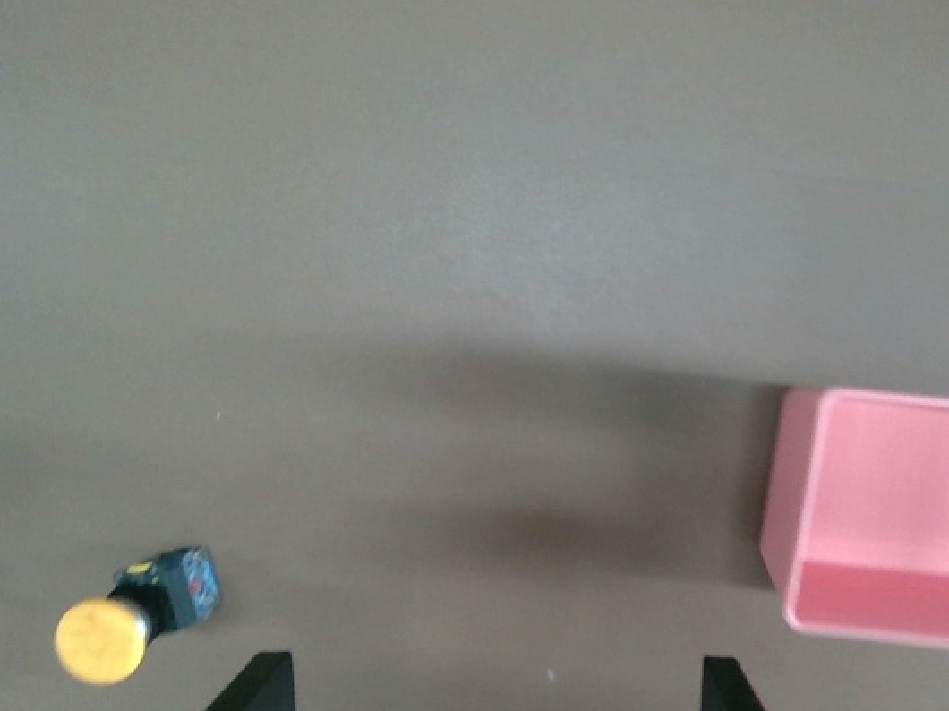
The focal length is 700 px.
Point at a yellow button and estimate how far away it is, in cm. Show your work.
Position in the image: (102, 633)
Edges: (54, 641), (145, 641)
Size in pixels = 145 − 54 = 91 px
True size ≈ 3.9 cm
Depth = focal length × true size ÷ size in pixels = 700 × 3.9 ÷ 91 = 30.0 cm
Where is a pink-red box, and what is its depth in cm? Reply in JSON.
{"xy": [933, 522], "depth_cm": 36.8}
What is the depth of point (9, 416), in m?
0.367
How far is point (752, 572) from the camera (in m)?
0.377
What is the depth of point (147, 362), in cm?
36.2
